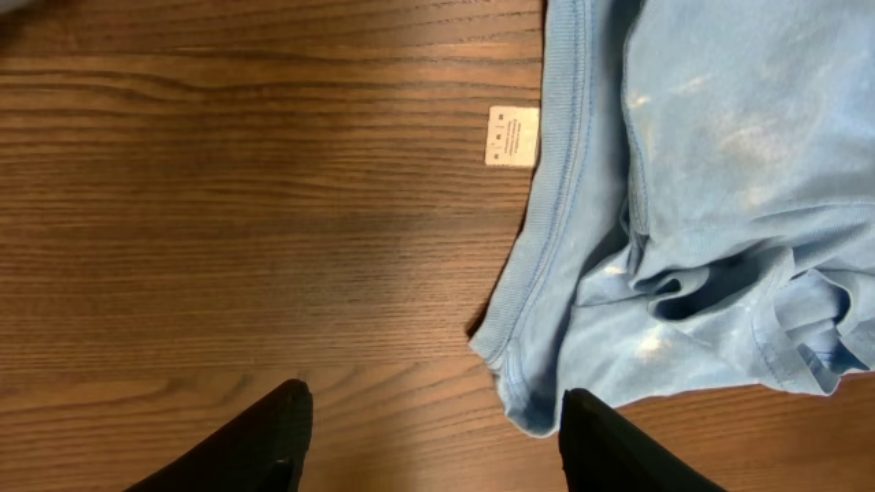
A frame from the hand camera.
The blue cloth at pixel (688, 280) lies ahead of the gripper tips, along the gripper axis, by 13.5 centimeters.
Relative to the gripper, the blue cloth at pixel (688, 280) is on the right.
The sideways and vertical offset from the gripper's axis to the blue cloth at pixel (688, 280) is 13.5 centimeters to the right and 4.9 centimeters down.
